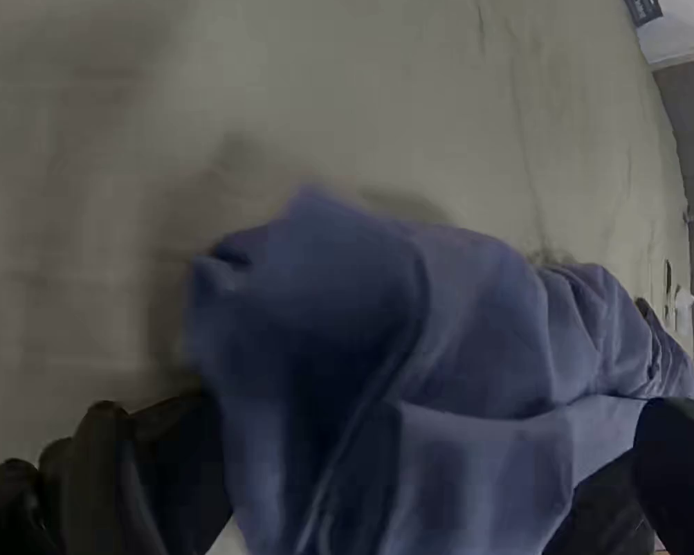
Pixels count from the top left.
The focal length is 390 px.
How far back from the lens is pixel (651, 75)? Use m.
Around 0.90 metres.
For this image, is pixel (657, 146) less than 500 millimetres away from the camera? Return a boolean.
False
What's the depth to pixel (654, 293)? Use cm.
Around 56 centimetres.
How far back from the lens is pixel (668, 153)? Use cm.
Around 79 centimetres.
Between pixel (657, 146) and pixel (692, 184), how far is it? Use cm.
Around 27 centimetres.
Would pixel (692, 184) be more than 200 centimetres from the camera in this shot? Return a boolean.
False
